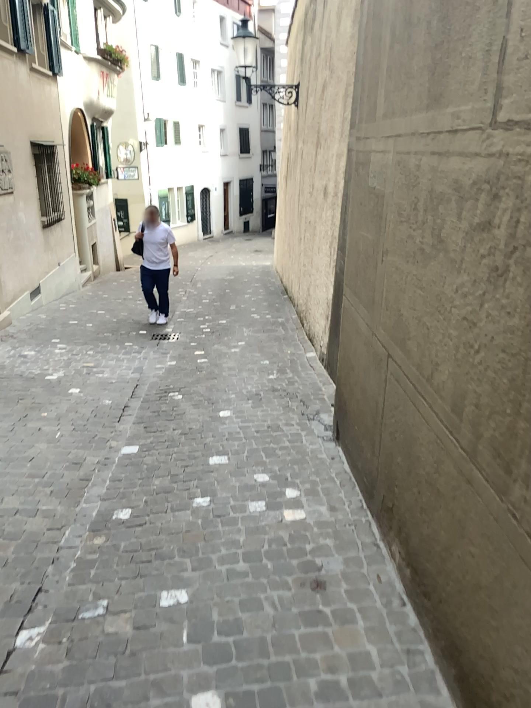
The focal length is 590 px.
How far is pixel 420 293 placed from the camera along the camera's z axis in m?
2.15

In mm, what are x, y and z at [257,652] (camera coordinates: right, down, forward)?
(-24, 1039, 1991)

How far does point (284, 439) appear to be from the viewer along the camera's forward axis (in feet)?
12.5

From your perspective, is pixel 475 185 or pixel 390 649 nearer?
pixel 475 185

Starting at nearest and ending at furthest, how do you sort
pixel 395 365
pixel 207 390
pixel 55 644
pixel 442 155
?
pixel 442 155 → pixel 55 644 → pixel 395 365 → pixel 207 390

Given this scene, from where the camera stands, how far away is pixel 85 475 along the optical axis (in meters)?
3.37

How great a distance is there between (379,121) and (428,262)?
1082 millimetres

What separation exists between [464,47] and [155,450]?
9.22 feet

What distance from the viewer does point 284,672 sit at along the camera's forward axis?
1908 mm

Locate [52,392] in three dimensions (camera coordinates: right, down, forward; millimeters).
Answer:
(-1753, 385, 4859)

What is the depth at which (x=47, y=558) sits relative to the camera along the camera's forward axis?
8.44ft

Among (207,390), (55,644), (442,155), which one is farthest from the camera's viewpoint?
(207,390)

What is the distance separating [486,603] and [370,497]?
141 centimetres

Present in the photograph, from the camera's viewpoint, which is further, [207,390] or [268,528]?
[207,390]

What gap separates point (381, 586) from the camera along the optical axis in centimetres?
232

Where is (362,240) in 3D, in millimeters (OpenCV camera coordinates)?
(522, -563, 3131)

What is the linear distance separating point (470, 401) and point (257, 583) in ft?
3.98

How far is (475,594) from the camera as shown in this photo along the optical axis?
5.32 ft

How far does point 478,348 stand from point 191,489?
2.00 m

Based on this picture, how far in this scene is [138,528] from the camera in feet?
9.22

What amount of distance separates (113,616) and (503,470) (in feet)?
5.04

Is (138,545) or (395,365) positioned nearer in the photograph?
(395,365)

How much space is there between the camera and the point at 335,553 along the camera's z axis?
2561 mm
